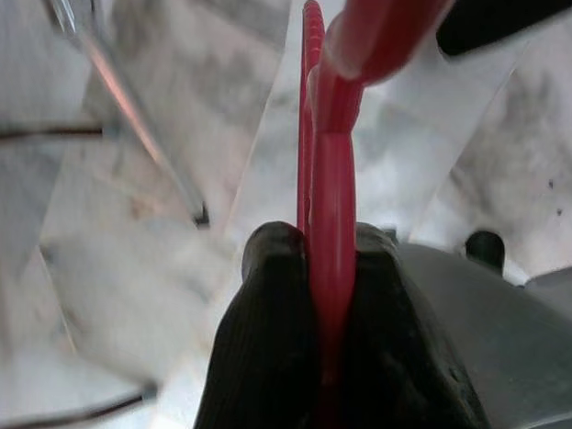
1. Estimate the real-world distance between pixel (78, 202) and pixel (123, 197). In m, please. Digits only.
0.08
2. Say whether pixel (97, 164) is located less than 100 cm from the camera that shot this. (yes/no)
yes
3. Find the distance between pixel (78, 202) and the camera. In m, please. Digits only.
0.65
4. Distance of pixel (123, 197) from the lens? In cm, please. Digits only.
65
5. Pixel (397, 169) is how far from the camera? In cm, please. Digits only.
63
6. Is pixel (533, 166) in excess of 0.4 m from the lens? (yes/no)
yes
